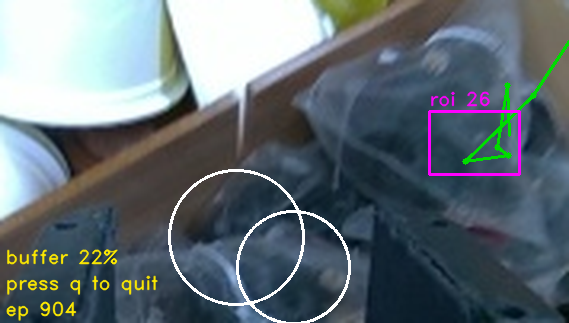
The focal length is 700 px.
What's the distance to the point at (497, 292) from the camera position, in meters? approx. 0.075 m
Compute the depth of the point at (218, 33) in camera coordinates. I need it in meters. approx. 0.150 m
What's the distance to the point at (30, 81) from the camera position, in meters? approx. 0.141 m
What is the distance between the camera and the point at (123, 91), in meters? approx. 0.146 m
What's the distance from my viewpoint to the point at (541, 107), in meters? approx. 0.152 m
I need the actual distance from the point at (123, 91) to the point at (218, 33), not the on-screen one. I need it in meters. approx. 0.024 m
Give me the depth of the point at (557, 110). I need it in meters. approx. 0.162 m
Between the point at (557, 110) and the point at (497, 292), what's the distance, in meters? approx. 0.098 m
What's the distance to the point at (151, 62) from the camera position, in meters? approx. 0.150 m
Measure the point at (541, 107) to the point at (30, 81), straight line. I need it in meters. approx. 0.106 m
